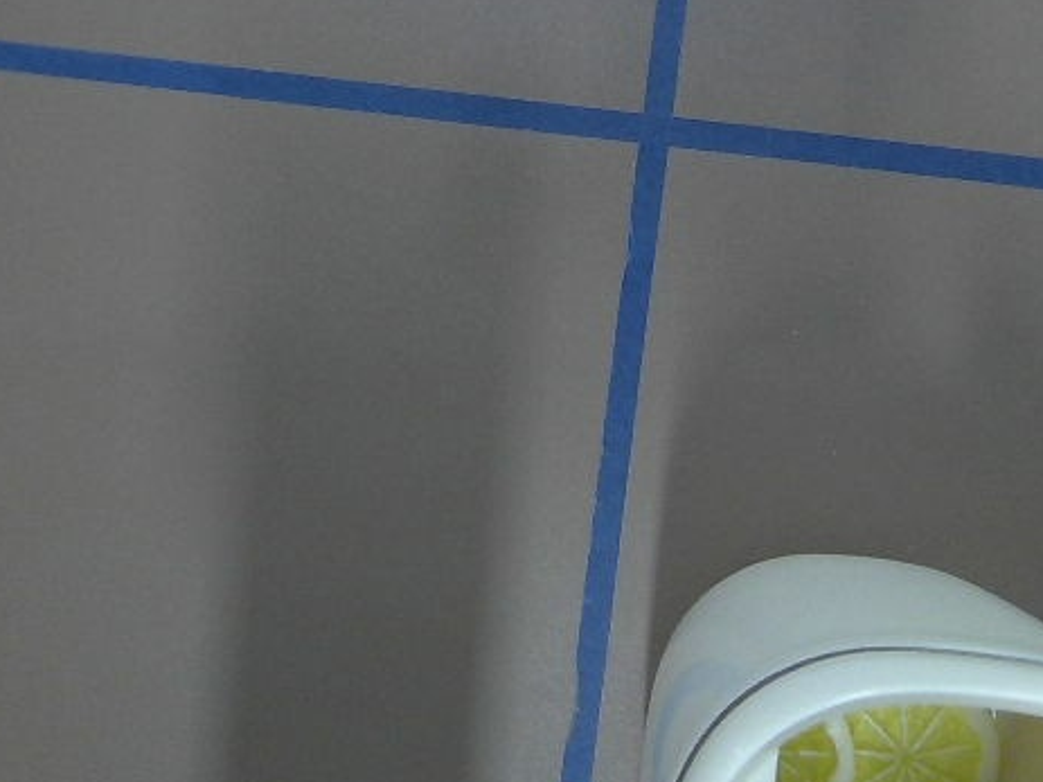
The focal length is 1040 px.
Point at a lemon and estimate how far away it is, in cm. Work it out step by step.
Position in the image: (926, 760)
Endpoints: (854, 776), (994, 776)
Size in pixels = 994 − 854 = 140 px
Real size ≈ 4.7 cm
Depth = focal length × real size ÷ size in pixels = 1040 × 4.7 ÷ 140 = 34.9 cm
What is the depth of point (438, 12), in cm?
35.6
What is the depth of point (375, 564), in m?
0.356
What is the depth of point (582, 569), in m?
0.353
